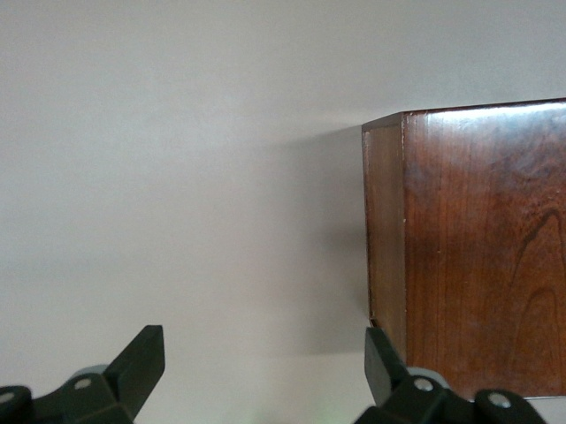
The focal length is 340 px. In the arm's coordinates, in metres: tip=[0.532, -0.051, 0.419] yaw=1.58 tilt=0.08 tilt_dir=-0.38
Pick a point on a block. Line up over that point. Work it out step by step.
Block: at (464, 183)
Spot straight below the gripper: (287, 212)
Error right in the picture ≈ 0.195 m
Error up in the picture ≈ 0.061 m
Picture right, in the arm's axes = (cos(yaw), sin(yaw)) = (cos(1.58), sin(1.58)) = (-0.009, 1.000)
Picture up, in the arm's axes = (-sin(yaw), cos(yaw)) = (-1.000, -0.009)
Move = error right · picture right + error up · picture up = 0.195 · (-0.009, 1.000) + 0.061 · (-1.000, -0.009) = (-0.063, 0.194) m
Goal = tip + move = (0.532, -0.051) + (-0.063, 0.194) = (0.469, 0.143) m
Distance to move = √((-0.063)² + 0.194²) = 0.204 m
Already lined up (within 0.02 m)? 0.204 ≥ 0.02, so no
